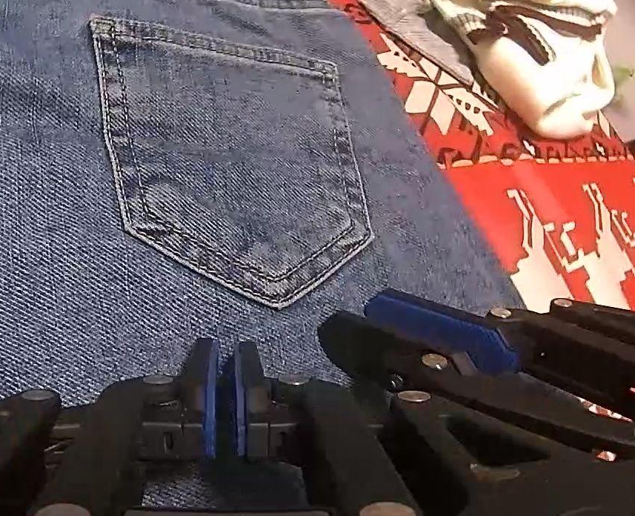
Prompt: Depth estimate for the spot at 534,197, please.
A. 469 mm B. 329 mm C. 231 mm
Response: B

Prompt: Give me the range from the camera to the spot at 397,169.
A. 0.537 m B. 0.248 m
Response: B

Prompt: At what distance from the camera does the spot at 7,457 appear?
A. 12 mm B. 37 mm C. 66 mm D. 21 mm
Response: C

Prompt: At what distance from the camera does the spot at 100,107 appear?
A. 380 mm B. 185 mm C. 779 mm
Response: B

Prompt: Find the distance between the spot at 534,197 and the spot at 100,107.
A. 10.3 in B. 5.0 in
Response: A

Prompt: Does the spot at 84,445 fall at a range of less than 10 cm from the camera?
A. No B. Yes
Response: B

